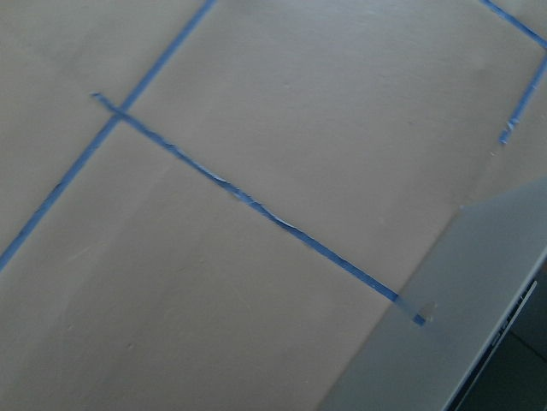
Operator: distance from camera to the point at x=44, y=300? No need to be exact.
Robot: 41cm
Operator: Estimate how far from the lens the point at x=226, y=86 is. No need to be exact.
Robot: 47cm
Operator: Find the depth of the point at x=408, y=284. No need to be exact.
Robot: 45cm
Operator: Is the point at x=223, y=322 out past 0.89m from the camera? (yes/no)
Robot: no
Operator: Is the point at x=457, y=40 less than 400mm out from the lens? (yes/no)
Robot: no
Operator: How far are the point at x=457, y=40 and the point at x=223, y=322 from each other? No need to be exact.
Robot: 45cm
